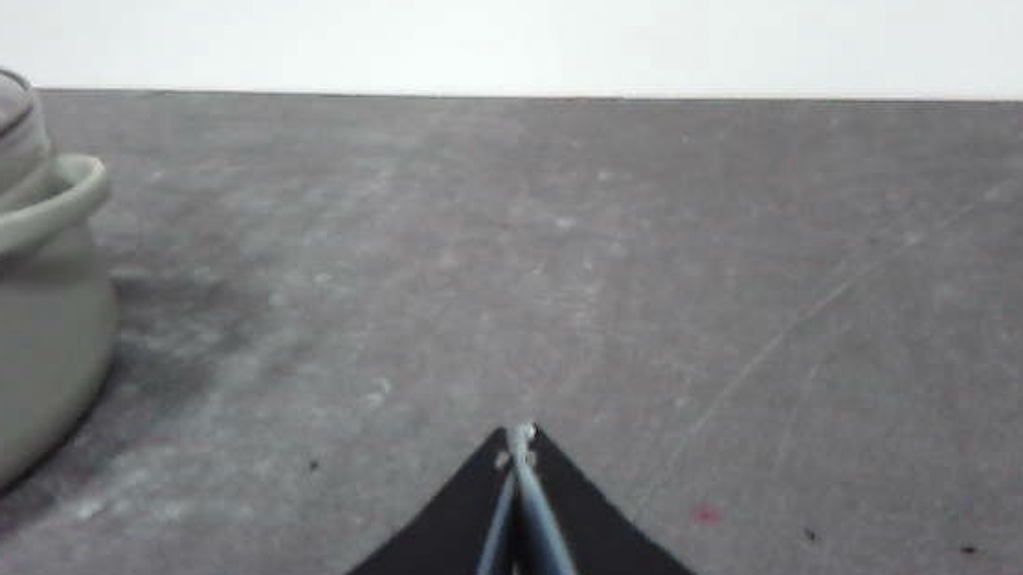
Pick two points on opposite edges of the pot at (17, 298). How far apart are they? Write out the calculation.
Physical size ≈ 17.1 cm
Endpoints: (17, 76), (17, 478)
Size in the image = 478 - 76 = 402 px
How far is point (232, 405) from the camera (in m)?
0.38
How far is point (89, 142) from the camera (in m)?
0.72
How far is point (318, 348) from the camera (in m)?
0.42
